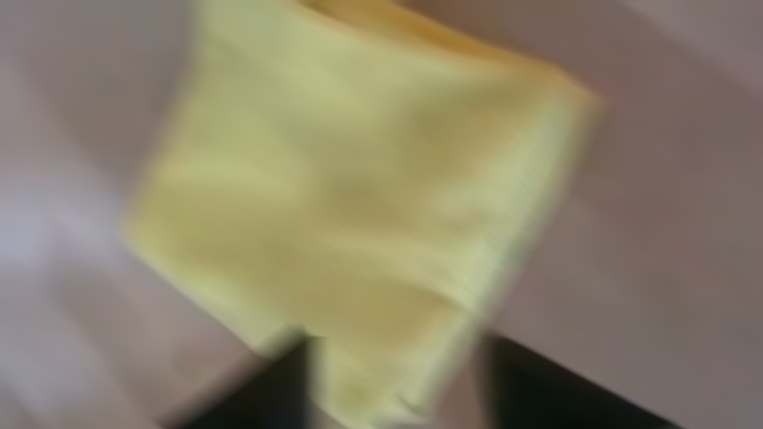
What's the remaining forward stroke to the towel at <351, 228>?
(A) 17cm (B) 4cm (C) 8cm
(C) 8cm
